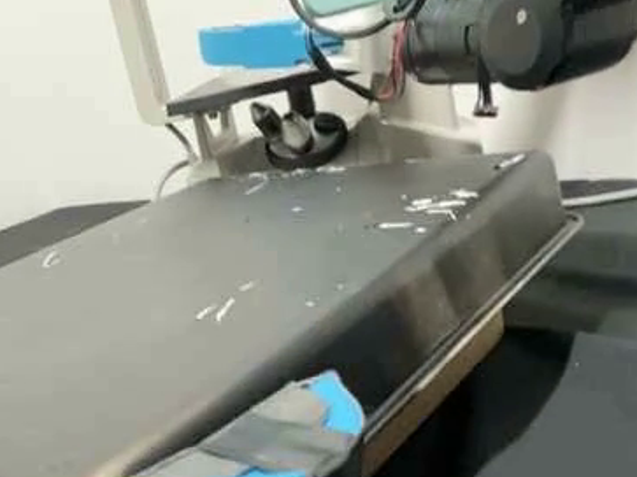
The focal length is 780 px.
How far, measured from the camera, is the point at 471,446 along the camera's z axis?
1.237 feet

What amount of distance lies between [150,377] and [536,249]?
0.765 feet

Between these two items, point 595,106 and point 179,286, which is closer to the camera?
point 179,286

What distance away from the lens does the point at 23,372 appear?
272 mm

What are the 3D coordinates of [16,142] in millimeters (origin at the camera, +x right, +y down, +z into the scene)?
(-487, -156, 1238)

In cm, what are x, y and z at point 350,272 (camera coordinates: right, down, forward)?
(1.2, 1.4, 31.0)

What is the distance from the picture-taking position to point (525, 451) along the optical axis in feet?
1.19

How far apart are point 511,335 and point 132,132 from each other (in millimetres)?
783

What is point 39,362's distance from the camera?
0.28 meters

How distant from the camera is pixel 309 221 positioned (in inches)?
15.68

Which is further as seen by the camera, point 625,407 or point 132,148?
point 132,148

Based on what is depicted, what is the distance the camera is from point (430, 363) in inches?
12.31

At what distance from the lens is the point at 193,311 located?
0.30 m

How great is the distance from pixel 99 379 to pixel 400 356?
115mm

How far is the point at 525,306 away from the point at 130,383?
0.33 metres

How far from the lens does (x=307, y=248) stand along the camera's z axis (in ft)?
1.16

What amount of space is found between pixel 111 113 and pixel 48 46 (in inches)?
5.43

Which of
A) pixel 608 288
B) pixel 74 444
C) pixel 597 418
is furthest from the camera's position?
pixel 608 288

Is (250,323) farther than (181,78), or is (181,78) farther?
(181,78)

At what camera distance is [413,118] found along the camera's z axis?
0.64 meters

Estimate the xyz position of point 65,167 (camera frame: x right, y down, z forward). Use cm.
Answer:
(-40.0, -11.4, 121.8)

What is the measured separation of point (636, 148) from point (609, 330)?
0.32 m

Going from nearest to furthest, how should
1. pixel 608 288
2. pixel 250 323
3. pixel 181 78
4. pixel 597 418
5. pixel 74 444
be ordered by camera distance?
1. pixel 74 444
2. pixel 250 323
3. pixel 597 418
4. pixel 608 288
5. pixel 181 78
